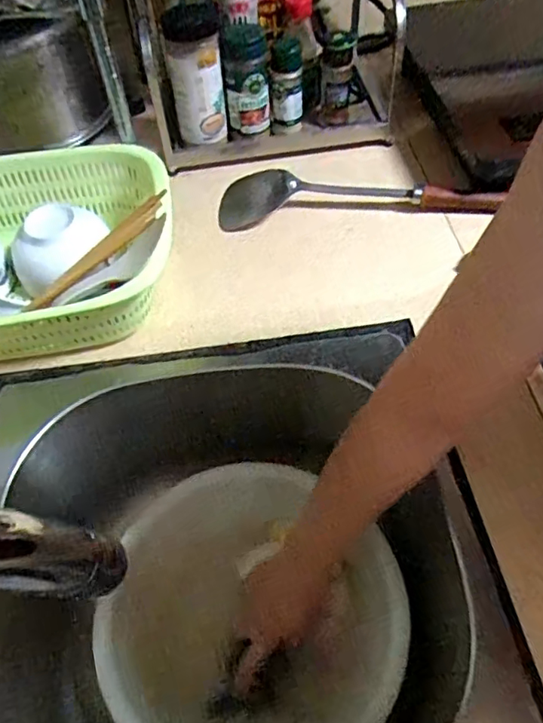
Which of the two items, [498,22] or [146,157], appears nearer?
[146,157]

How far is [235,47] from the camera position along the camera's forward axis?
671 millimetres

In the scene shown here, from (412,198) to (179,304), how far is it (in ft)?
0.977

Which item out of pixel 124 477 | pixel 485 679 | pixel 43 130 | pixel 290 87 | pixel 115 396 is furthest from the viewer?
pixel 43 130

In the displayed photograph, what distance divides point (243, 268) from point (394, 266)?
168mm

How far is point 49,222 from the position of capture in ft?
1.835

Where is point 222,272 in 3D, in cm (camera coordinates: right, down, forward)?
(-5.6, -10.0, 62.2)

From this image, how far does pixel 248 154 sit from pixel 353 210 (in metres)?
0.170

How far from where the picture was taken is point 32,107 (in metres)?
0.712

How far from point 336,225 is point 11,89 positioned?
0.427 meters

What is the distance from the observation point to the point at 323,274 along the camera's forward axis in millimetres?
618

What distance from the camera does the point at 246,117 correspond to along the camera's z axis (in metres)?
0.706

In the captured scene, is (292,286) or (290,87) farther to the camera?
(290,87)

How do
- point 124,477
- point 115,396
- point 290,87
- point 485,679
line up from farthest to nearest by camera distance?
1. point 290,87
2. point 124,477
3. point 115,396
4. point 485,679

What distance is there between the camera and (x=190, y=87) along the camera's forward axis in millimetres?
658

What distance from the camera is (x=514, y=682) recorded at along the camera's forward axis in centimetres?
39.5

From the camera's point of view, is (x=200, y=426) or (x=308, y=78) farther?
(x=308, y=78)

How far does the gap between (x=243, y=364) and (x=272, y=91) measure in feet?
1.211

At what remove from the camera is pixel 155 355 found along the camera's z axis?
556 mm

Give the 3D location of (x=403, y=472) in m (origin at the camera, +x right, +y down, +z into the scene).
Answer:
(0.103, 0.086, 0.426)

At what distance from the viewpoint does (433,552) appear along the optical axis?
1.690 ft

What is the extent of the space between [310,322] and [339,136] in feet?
0.972

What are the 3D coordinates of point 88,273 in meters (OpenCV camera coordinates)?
(-0.175, -0.084, 0.522)
